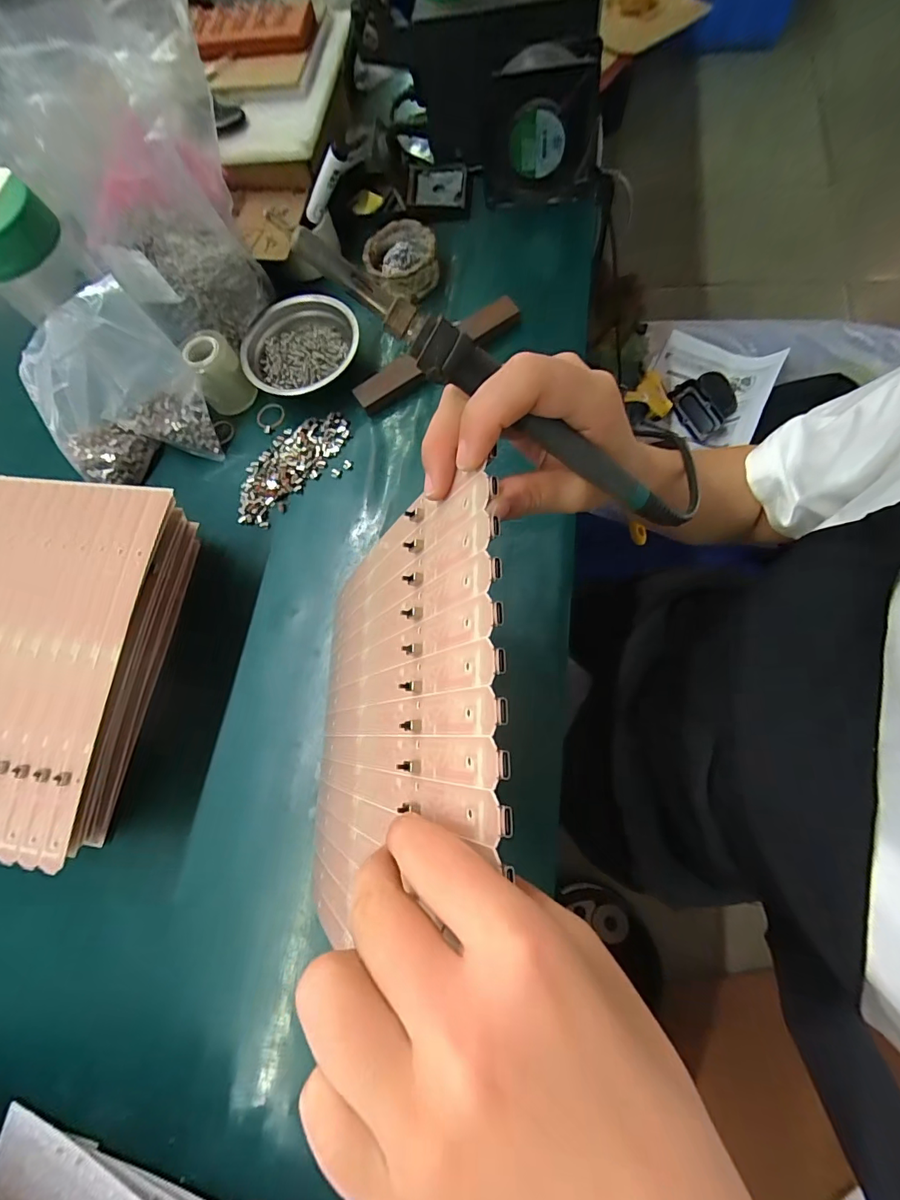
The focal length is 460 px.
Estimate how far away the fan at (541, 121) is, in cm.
48.6
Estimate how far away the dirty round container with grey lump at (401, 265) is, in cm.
53.3
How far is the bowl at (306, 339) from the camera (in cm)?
50.5
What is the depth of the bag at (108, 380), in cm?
45.2
